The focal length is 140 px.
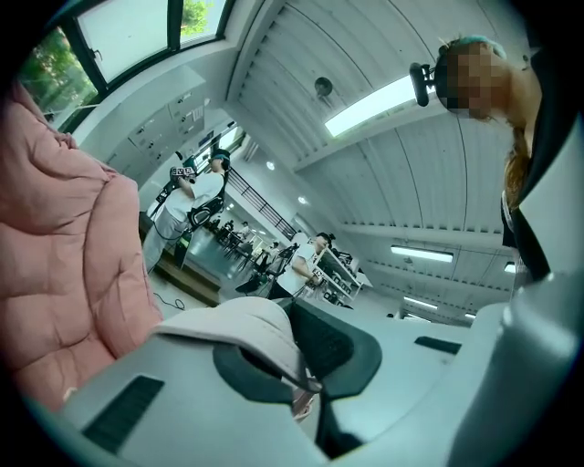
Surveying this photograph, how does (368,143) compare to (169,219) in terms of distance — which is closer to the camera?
(169,219)

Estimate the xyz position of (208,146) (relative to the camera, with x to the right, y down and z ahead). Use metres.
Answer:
(-2.486, -2.596, 3.441)

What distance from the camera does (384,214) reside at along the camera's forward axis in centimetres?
251.4

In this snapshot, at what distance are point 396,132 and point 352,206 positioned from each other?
1.829 meters

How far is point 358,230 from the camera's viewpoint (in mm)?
3325

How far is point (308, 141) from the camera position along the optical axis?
2.194 metres

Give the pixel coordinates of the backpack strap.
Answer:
[247, 318]

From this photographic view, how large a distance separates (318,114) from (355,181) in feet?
4.249

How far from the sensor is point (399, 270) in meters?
3.581

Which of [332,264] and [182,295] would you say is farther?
[332,264]

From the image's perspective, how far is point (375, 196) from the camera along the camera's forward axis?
231.0 centimetres

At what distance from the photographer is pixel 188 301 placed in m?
1.414

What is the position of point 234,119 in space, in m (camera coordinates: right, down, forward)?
(-1.095, -2.227, 2.169)

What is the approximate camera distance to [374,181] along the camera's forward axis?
6.812 feet

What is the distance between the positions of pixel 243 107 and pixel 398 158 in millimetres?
2919

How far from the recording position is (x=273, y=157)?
2658 millimetres

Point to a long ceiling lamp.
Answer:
(375, 101)

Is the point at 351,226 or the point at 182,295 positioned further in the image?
the point at 351,226

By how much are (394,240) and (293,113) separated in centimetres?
332.7
